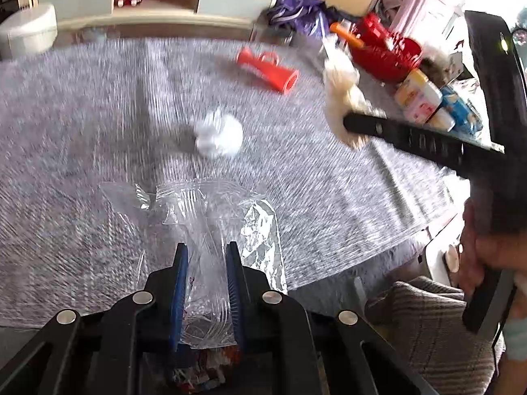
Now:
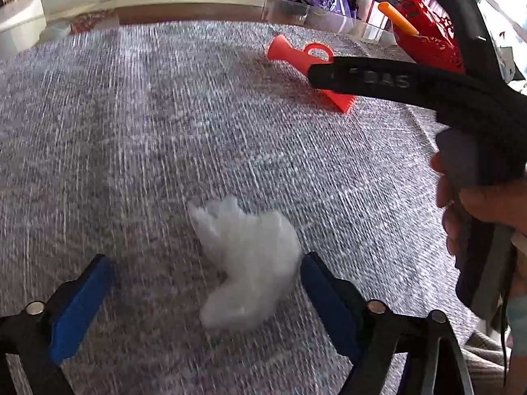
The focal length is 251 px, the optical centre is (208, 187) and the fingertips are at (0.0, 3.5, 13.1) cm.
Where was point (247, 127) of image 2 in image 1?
[221, 95]
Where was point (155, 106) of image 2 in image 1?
[171, 83]
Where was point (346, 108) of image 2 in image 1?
[285, 90]
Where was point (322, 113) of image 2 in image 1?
[268, 92]
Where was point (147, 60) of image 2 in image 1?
[165, 60]
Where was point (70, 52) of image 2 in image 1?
[113, 50]
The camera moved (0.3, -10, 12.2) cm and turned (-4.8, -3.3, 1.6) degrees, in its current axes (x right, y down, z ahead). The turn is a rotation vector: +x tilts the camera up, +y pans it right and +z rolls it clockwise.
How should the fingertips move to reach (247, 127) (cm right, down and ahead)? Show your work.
Match in image 1: (221, 95)
Lens distortion: too large to triangulate
Estimated depth: about 16.7 cm
Right of the camera: about 2.7 cm
Down from the camera: about -4.1 cm
Offset = (right, down, depth) - fingertips = (2.7, -4.1, 16.7) - (0.0, 3.5, 13.1) = (2.7, -7.6, 3.6) cm
Is that point where the fingertips would close? no
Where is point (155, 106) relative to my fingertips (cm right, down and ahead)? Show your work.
Match in image 1: (171, 83)
Lens distortion: too large to triangulate
Estimated depth: about 16.7 cm
Right of the camera: about -3.8 cm
Down from the camera: about -5.7 cm
Offset = (right, down, depth) - fingertips = (-3.8, -5.7, 16.7) - (0.0, 3.5, 13.1) = (-3.8, -9.2, 3.6) cm
Is that point where the fingertips would close? no
